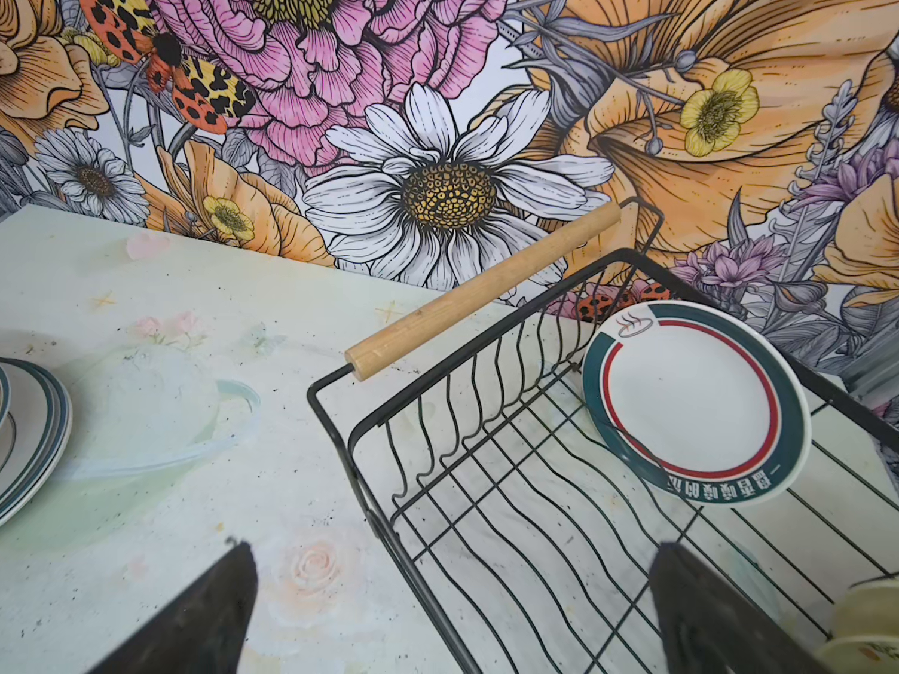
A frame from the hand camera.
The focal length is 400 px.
To get the white teal-rimmed plate at column 695, row 398 out of the picture by the shortest sideways route, do I slide it right or left? -> right
Turning the picture 90 degrees anticlockwise into portrait, which half would hold the white teal-rimmed plate at column 695, row 398, the bottom or top? -> top
